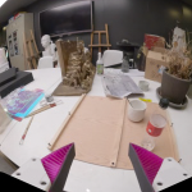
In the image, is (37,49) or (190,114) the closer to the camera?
(190,114)

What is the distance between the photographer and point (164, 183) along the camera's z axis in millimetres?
51

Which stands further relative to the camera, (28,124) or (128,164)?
(28,124)

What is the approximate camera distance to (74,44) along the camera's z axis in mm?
968

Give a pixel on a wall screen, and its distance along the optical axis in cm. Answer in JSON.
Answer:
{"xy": [67, 18], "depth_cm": 213.2}

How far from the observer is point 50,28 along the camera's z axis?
7.581 feet

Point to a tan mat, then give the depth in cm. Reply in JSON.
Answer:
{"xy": [97, 127], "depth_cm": 52.5}

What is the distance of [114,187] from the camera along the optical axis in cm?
27.5

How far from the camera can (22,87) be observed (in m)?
0.963

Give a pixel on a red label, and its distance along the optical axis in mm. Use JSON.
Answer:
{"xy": [154, 131], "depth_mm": 310}

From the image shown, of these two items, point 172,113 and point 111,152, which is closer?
point 111,152

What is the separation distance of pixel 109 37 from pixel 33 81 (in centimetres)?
196.0

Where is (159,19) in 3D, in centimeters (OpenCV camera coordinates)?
(141.2, -181.4, 179.2)

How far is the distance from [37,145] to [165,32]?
2.950m

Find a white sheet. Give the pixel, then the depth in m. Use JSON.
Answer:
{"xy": [120, 83], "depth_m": 0.887}

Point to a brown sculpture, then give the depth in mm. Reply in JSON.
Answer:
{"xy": [74, 73], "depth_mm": 766}

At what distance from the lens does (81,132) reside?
0.500 meters

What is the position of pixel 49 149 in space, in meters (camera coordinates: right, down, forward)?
(-0.202, 0.220, 0.405)

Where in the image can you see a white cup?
(136,109)

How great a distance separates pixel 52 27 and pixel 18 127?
268.7 centimetres

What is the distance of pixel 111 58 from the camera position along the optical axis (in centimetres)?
192.4

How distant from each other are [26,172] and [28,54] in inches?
122.70

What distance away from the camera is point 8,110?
24.43 inches
